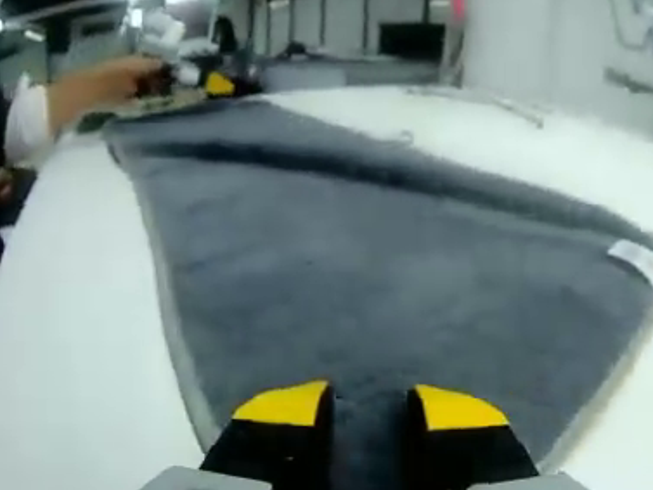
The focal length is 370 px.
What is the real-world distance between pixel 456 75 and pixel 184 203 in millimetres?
2918

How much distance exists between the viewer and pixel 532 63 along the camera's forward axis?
7.034ft

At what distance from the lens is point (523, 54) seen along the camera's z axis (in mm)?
2168

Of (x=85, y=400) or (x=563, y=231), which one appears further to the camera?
(x=563, y=231)

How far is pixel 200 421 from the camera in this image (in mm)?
116

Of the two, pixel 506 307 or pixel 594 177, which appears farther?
pixel 594 177

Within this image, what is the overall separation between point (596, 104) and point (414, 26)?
6.205ft

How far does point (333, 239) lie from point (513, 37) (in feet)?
9.313

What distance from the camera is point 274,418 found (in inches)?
3.44

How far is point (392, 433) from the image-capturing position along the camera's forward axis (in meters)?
0.112

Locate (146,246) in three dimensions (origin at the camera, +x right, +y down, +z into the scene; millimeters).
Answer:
(-121, 3, 225)

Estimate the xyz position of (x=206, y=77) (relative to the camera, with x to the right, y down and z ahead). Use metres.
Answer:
(-0.204, -0.274, 0.543)

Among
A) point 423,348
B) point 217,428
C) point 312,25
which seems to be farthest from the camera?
point 312,25

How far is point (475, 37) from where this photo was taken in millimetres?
2427

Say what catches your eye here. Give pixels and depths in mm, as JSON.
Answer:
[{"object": "white label", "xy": [643, 264], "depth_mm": 176}]

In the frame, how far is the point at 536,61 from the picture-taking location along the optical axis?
2119 millimetres

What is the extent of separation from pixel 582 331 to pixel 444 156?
0.289m

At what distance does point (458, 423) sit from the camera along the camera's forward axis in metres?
0.082
